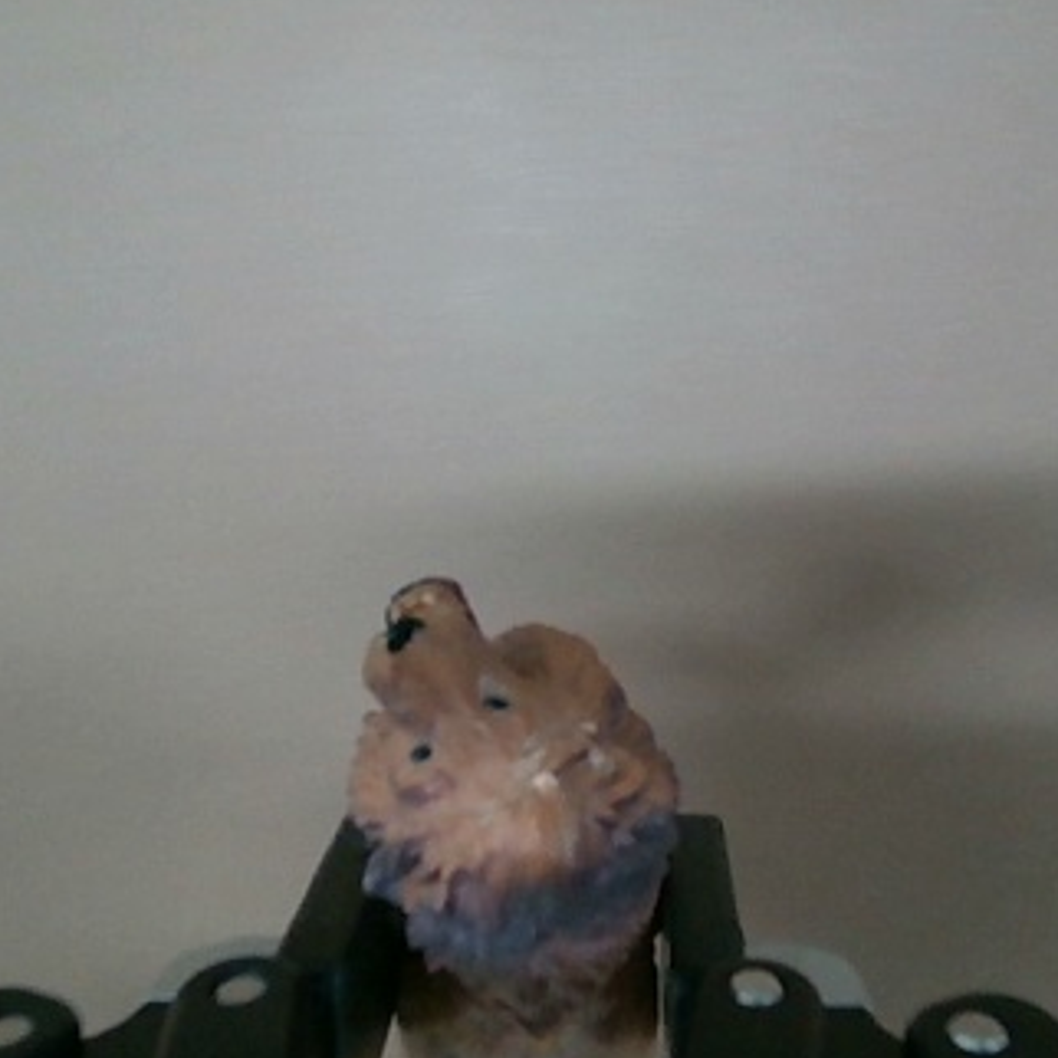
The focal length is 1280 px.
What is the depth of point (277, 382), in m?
0.28
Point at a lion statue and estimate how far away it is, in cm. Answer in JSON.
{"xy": [507, 783], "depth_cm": 13.3}
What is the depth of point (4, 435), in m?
0.28
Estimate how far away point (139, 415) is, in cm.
28.1
